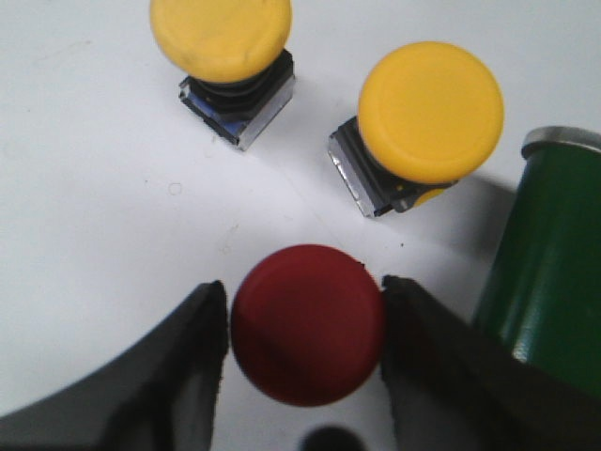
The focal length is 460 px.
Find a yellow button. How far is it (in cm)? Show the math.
Location: (430, 115)
Opposite edges: (358, 112), (502, 112)
Span in pixels = 502 - 358 = 144 px
Real span ≈ 3.8 cm
Depth = focal length * real span / span in pixels = 460 * 3.8 / 144 = 12.1 cm
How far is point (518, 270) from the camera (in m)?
0.12
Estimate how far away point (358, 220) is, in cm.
19.1
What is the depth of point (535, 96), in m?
0.20
